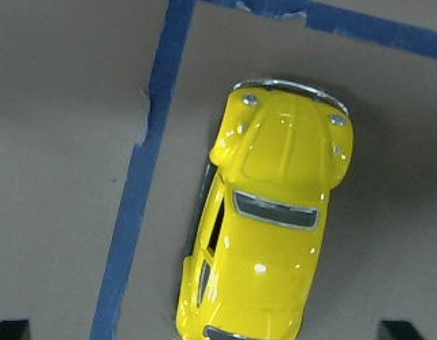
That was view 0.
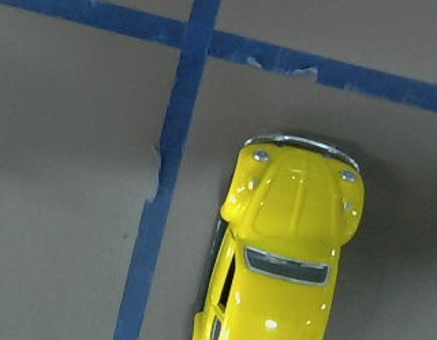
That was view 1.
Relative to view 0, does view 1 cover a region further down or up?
up
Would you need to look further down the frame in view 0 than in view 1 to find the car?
no
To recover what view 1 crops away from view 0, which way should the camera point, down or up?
down
